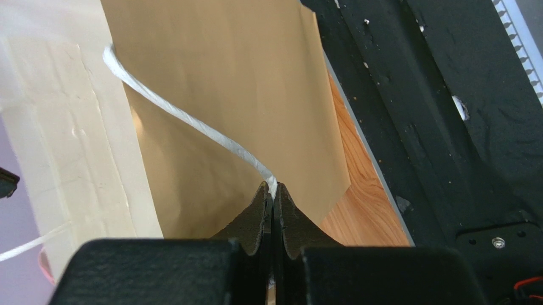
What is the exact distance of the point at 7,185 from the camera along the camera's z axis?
0.613 ft

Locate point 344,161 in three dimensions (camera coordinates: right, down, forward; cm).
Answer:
(8.5, 0.7, 34.0)

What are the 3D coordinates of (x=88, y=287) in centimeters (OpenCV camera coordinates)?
(-2.0, 1.4, 3.0)

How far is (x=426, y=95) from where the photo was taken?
277 mm

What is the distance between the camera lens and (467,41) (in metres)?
0.25

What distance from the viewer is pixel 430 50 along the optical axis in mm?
264

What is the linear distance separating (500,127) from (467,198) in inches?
3.03

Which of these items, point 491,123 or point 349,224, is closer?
point 491,123

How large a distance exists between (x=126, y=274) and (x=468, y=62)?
310 mm

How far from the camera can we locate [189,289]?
29 millimetres

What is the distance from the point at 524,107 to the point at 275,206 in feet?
0.86

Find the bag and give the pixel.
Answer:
(223, 95)

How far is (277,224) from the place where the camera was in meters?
0.09

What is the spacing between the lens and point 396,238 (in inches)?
13.04

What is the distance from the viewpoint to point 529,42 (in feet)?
0.75

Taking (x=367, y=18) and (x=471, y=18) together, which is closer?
(x=471, y=18)

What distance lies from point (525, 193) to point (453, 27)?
0.17m
